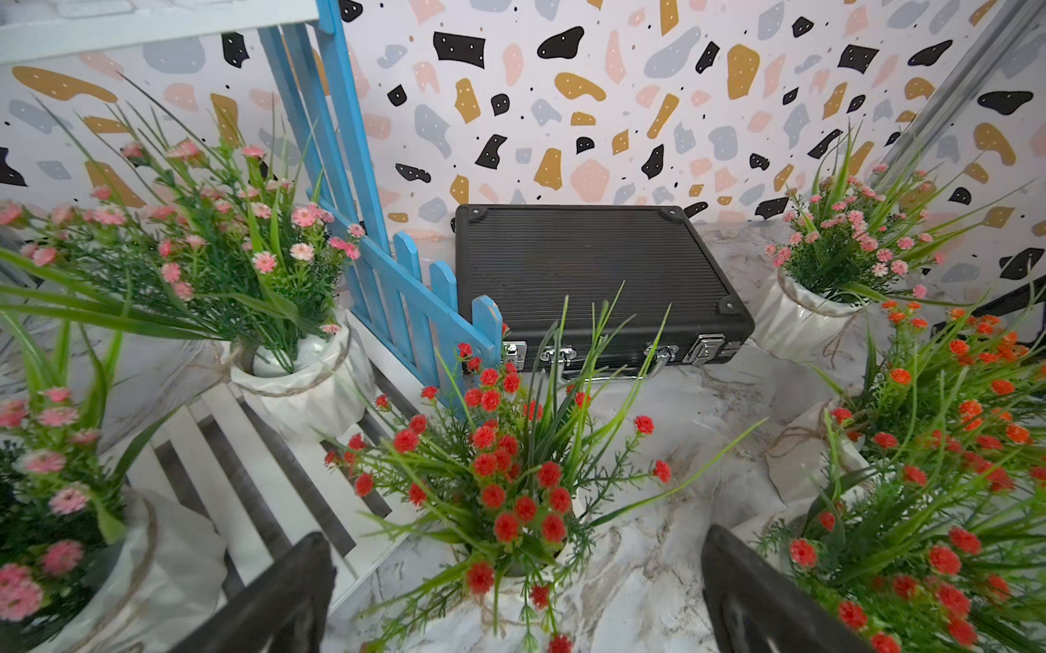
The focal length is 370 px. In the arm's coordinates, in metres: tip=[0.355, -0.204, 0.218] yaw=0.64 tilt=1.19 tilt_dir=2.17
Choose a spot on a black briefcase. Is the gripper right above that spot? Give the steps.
Black briefcase: pixel (535, 252)
Spot straight below the gripper: (502, 585)
Error right in the image ~ 0.033 m
Error up in the image ~ 0.299 m
Image right, in the arm's axes = (cos(yaw), sin(yaw)) = (cos(0.64), sin(0.64)) = (0.802, 0.597)
Image up, in the arm's axes = (-sin(yaw), cos(yaw)) = (-0.597, 0.802)
Move = error right * image right + error up * image up = 0.033 * (0.802, 0.597) + 0.299 * (-0.597, 0.802) = (-0.152, 0.259) m
Target = tip + move = (0.355, -0.204) + (-0.152, 0.259) = (0.203, 0.055) m
Distance to move = sqrt((-0.152)**2 + 0.259**2) = 0.300 m
Lined up (within 0.02 m)? 0.300 >= 0.02, so no
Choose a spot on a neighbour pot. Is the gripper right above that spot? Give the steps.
Neighbour pot: pixel (801, 320)
Spot straight below the gripper: (502, 585)
Error right in the image ~ 0.302 m
Error up in the image ~ 0.231 m
Image right, in the arm's axes = (cos(yaw), sin(yaw)) = (cos(0.64), sin(0.64)) = (0.802, 0.597)
Image up, in the arm's axes = (-sin(yaw), cos(yaw)) = (-0.597, 0.802)
Move = error right * image right + error up * image up = 0.302 * (0.802, 0.597) + 0.231 * (-0.597, 0.802) = (0.104, 0.366) m
Target = tip + move = (0.355, -0.204) + (0.104, 0.366) = (0.459, 0.162) m
Distance to move = sqrt(0.104**2 + 0.366**2) = 0.380 m
Lined up (within 0.02 m)? 0.380 >= 0.02, so no
